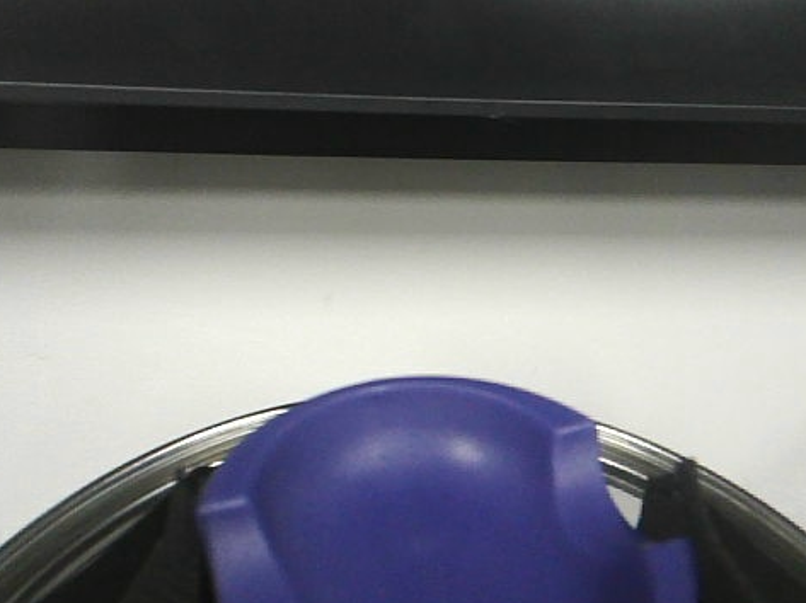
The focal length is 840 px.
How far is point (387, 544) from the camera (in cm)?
11.3
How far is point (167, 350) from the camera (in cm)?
38.0
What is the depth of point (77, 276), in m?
0.36
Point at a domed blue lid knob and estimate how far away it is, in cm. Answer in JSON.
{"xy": [430, 568], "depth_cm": 11.1}
